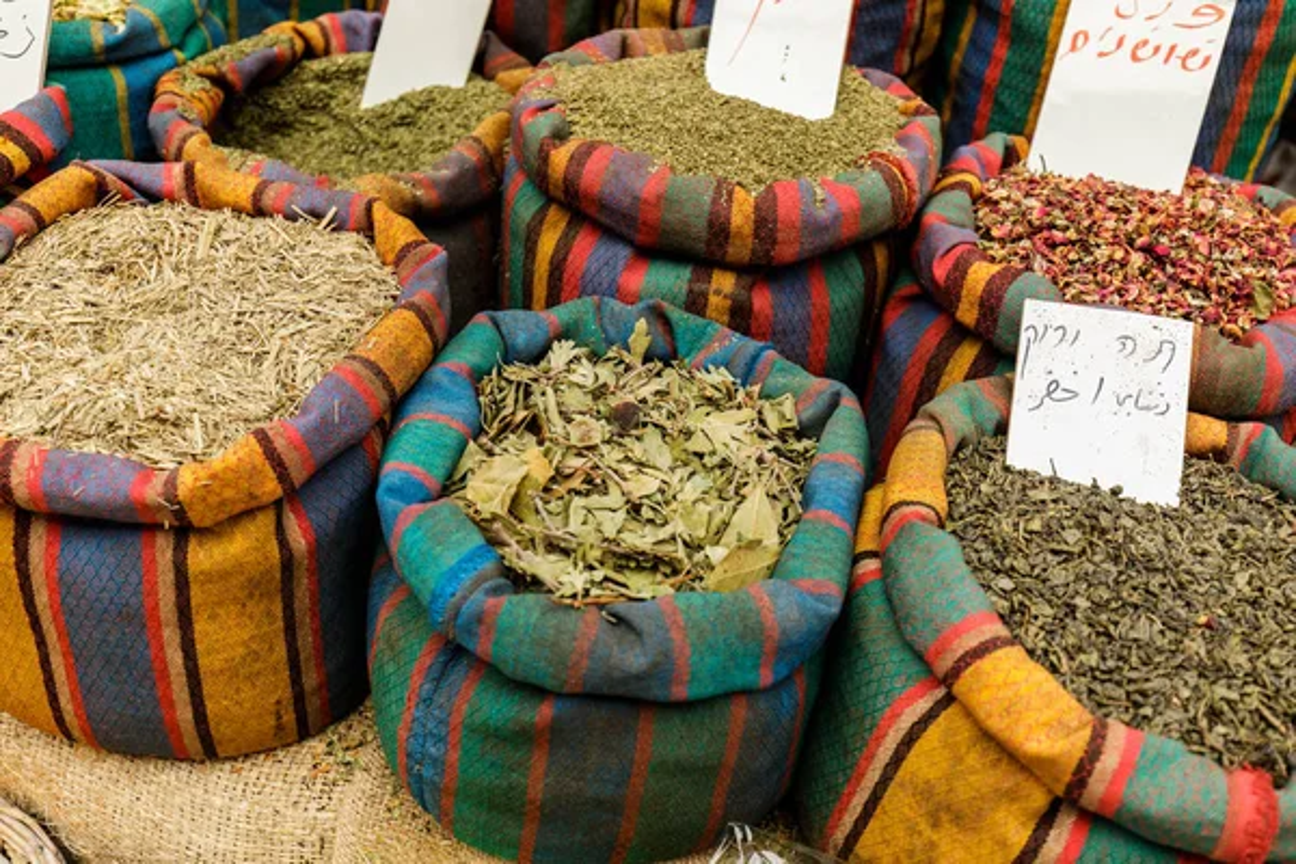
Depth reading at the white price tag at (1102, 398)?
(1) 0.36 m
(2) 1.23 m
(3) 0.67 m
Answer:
(2)
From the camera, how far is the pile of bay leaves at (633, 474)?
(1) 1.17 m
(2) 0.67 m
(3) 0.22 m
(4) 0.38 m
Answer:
(1)
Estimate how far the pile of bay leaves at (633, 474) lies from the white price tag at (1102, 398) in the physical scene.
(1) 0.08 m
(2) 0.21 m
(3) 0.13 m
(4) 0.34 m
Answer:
(4)
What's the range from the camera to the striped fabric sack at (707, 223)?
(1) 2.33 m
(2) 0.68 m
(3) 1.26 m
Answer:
(3)
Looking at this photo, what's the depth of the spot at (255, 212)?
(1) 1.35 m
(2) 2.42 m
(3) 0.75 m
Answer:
(1)
